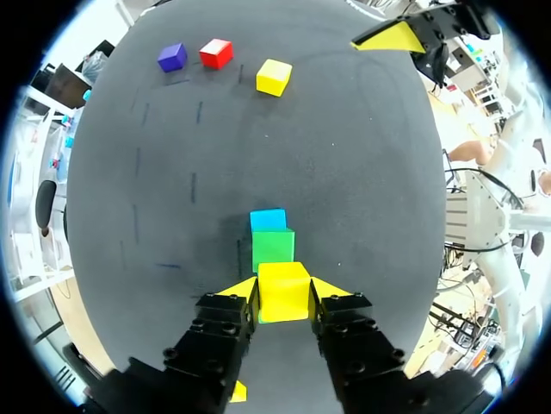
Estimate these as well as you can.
Tell me the distance from the camera to the small yellow cube near (284, 297).
(a) 20 cm (b) 10 cm (c) 41 cm (d) 84 cm
Answer: (b) 10 cm
Which one is more distant from the lens: the spot at pixel (393, 97) or the spot at pixel (201, 89)?
(a) the spot at pixel (393, 97) (b) the spot at pixel (201, 89)
Answer: (a) the spot at pixel (393, 97)
For this image, determine the depth of the spot at pixel (281, 339).
(a) 63 cm (b) 19 cm (c) 34 cm
Answer: (b) 19 cm
I'd like the distance from the camera to the spot at pixel (195, 168).
(a) 17 cm (b) 35 cm
Answer: (a) 17 cm
If I drew a straight line from the spot at pixel (195, 168) to the small yellow cube near (284, 297), how long would it be?
(a) 24 cm (b) 15 cm
Answer: (b) 15 cm
